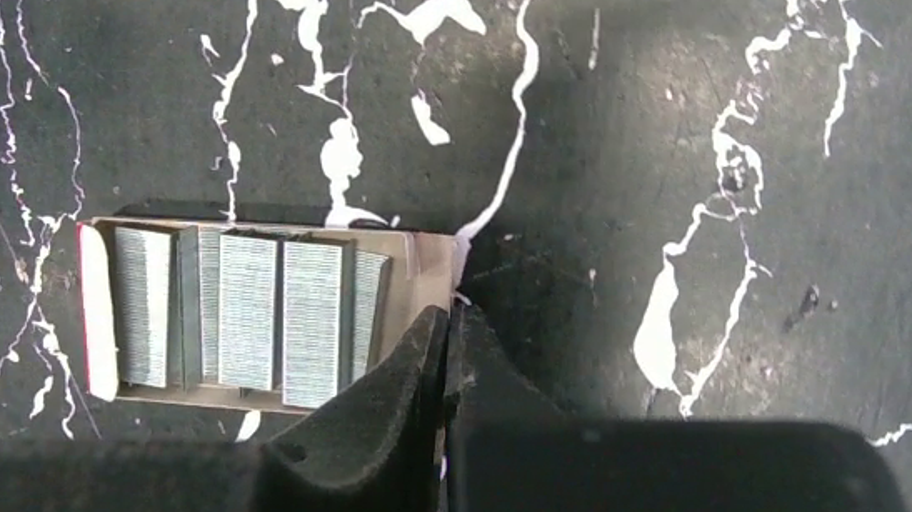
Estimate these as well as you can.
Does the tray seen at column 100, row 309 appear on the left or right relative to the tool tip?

left

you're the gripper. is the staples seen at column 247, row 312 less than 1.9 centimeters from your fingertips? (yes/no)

no

